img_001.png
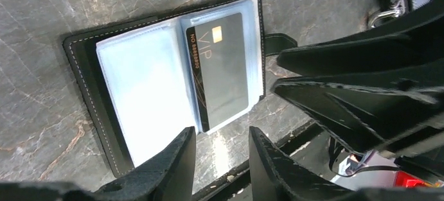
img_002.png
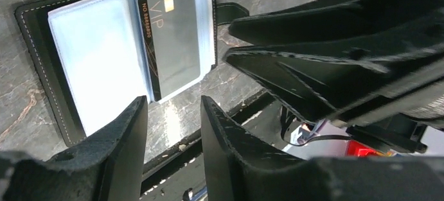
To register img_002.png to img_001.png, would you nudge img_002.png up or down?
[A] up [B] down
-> B
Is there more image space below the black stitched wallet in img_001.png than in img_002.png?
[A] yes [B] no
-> B
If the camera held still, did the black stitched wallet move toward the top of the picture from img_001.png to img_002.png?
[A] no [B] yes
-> B
